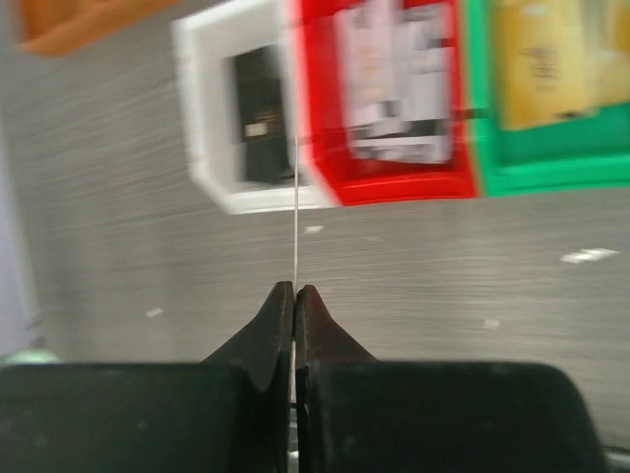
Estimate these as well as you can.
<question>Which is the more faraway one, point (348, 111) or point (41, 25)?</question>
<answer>Point (41, 25)</answer>
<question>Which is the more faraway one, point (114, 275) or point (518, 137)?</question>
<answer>Point (114, 275)</answer>
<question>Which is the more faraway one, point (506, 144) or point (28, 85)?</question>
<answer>Point (28, 85)</answer>
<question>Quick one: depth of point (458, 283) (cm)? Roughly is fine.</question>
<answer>37cm</answer>
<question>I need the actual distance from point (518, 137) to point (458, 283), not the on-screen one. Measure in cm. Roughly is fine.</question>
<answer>13cm</answer>
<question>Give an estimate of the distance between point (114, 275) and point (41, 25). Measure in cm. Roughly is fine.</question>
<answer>36cm</answer>
